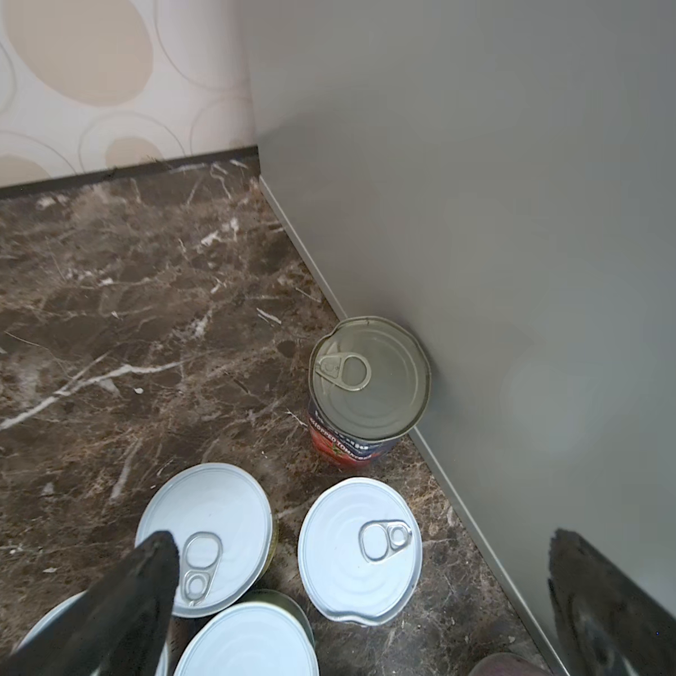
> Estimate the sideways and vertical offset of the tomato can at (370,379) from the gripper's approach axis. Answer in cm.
Right: 0.6 cm; down: 3.4 cm.
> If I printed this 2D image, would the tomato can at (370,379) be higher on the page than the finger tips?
Yes.
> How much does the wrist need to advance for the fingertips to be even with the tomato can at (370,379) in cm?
12.9 cm.
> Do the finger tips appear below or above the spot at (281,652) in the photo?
Above.
